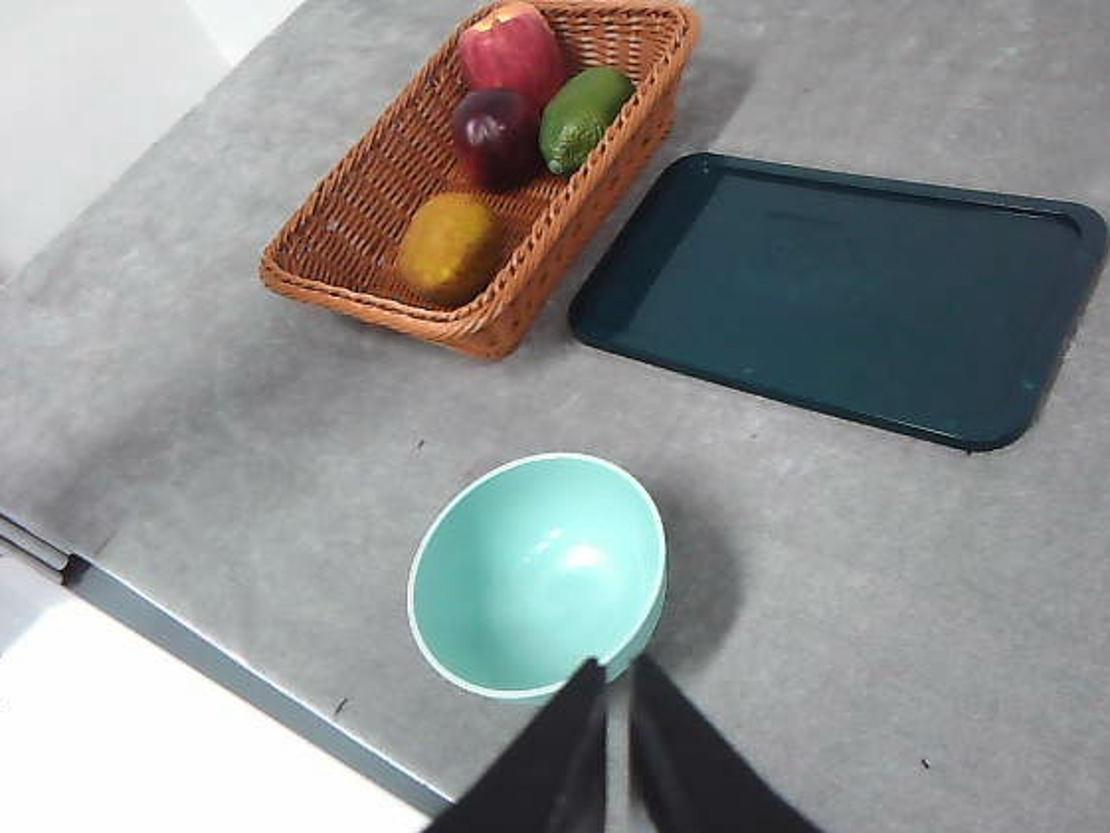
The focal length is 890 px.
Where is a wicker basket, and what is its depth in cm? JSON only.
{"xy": [363, 220], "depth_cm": 60.5}
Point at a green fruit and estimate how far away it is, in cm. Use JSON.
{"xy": [582, 119], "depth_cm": 55.8}
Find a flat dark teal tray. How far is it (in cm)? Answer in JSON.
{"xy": [845, 295], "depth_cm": 49.1}
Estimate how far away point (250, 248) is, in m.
0.69
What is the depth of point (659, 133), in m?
0.60
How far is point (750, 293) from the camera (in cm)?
51.2
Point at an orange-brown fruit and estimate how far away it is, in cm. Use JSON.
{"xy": [450, 242], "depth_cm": 53.2}
